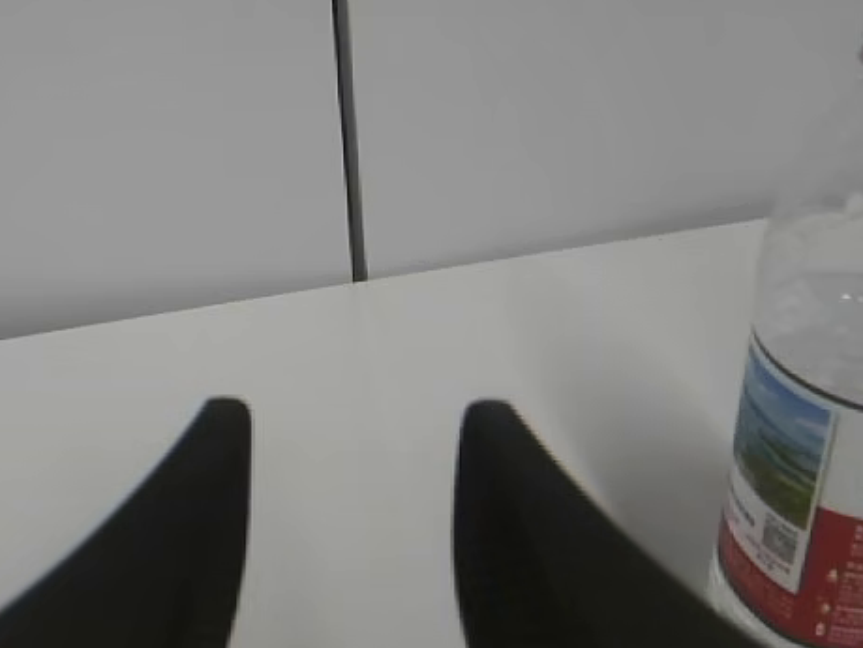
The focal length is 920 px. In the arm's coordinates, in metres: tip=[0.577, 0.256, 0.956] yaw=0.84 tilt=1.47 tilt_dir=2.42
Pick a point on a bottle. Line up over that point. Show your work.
Bottle: at (828, 556)
Spot straight below the gripper: below the image
Error right in the image ≈ 0.116 m
Error up in the image ≈ 0.086 m
Image right, in the arm's axes = (cos(yaw), sin(yaw)) = (cos(0.84), sin(0.84)) = (0.667, 0.745)
Image up, in the arm's axes = (-sin(yaw), cos(yaw)) = (-0.745, 0.667)
Move = error right × image right + error up × image up = 0.116 × (0.667, 0.745) + 0.086 × (-0.745, 0.667) = (0.013, 0.144) m
Target = tip + move = (0.577, 0.256) + (0.013, 0.144) = (0.590, 0.400) m
Length of the move = √(0.013² + 0.144²) = 0.145 m
Lined up before moving (within 0.02 m)? 0.145 ≥ 0.02, so no
